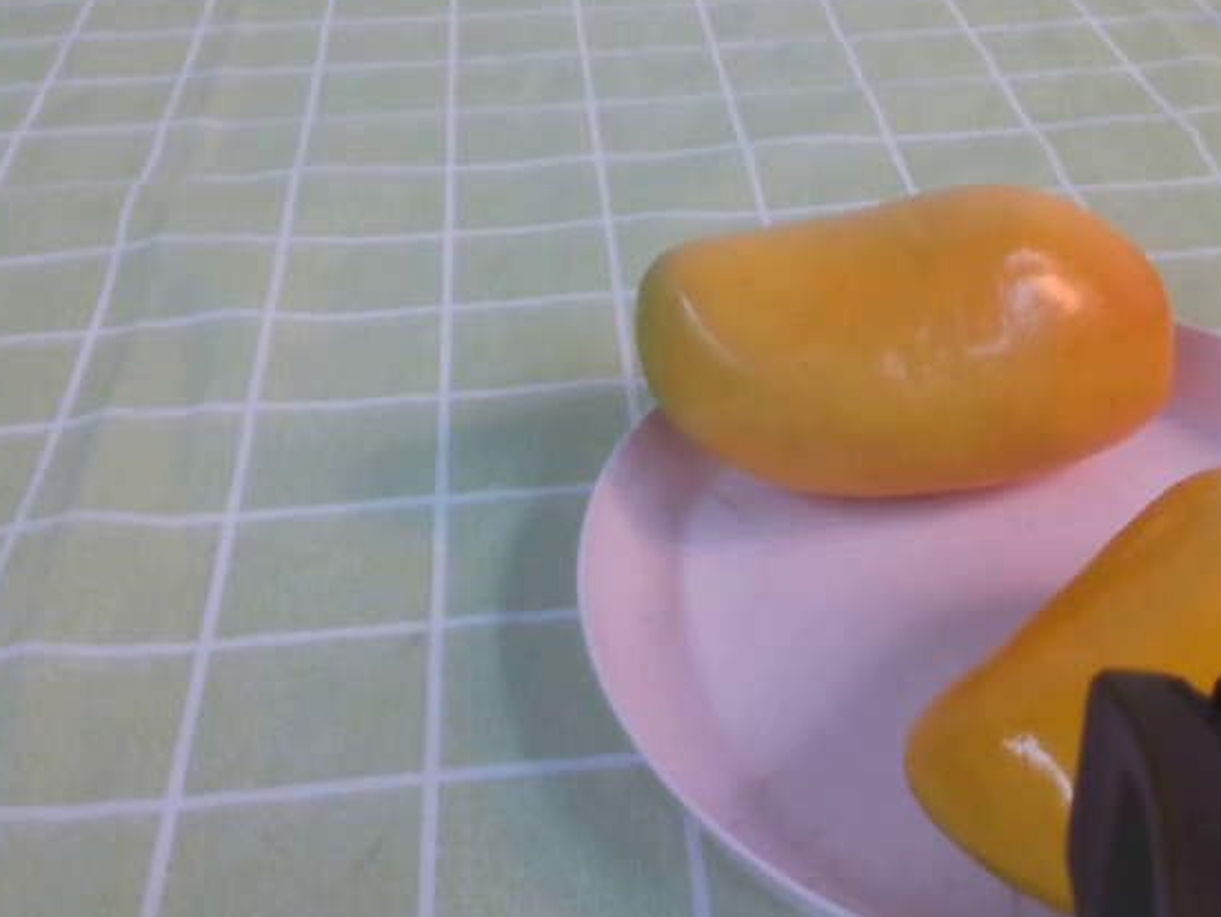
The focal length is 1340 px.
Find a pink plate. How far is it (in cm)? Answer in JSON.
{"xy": [775, 629], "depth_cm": 28.0}
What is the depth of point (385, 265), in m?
0.392
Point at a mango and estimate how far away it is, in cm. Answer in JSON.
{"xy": [957, 336], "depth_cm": 26.5}
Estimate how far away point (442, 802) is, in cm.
25.2
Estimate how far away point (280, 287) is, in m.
0.384
